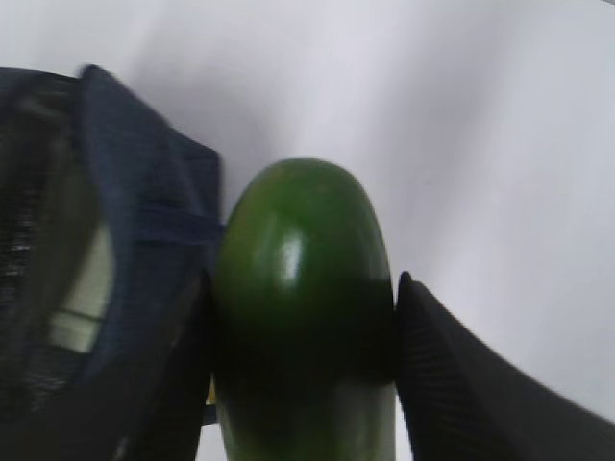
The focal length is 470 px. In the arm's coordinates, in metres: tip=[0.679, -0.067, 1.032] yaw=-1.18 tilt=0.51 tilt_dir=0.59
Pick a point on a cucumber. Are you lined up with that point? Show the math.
Cucumber: at (306, 318)
Spot straight below the gripper: (305, 312)
Gap right in the image: about 0.003 m
Gap up in the image: about 0.001 m
Image right, in the arm's axes = (cos(yaw), sin(yaw)) = (cos(-1.18), sin(-1.18)) = (0.381, -0.925)
Image up, in the arm's axes = (-sin(yaw), cos(yaw)) = (0.925, 0.381)
Move = gap right * image right + gap up * image up = 0.003 * (0.381, -0.925) + 0.001 * (0.925, 0.381) = (0.002, -0.002) m
Target = tip + move = (0.679, -0.067) + (0.002, -0.002) = (0.681, -0.069) m
Distance to move = sqrt(0.002^2 + (-0.002)^2) = 0.003 m
Lined up (within 0.02 m)? 0.003 < 0.02, so yes
